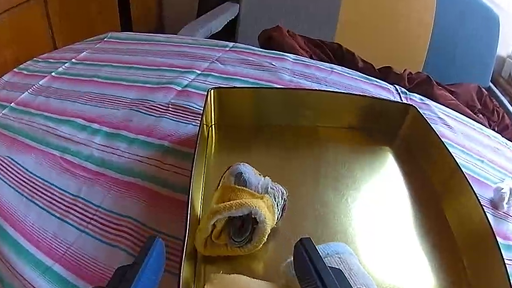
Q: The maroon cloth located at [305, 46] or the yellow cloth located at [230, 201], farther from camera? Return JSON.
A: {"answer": "maroon cloth"}
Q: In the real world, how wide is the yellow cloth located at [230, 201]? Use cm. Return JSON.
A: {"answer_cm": 4.7}
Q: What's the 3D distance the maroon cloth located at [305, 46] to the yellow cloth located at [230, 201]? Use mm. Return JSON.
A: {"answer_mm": 509}
